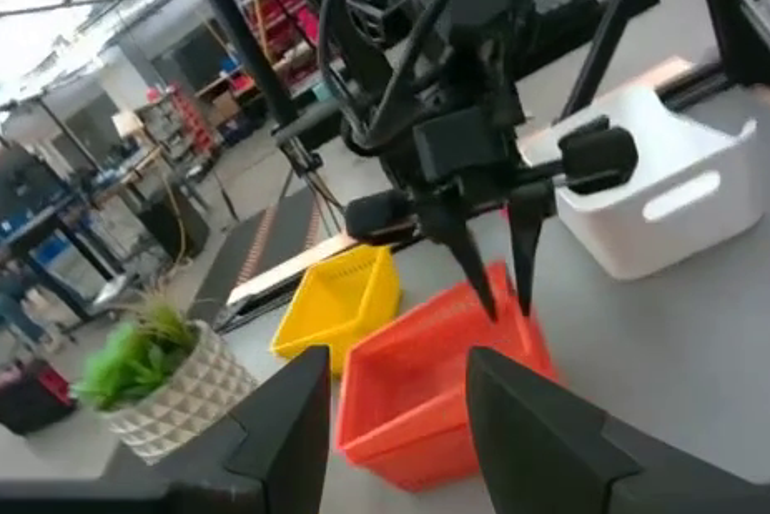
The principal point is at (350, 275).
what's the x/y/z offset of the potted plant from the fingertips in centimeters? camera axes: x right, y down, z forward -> (-17.9, 7.9, 37.6)
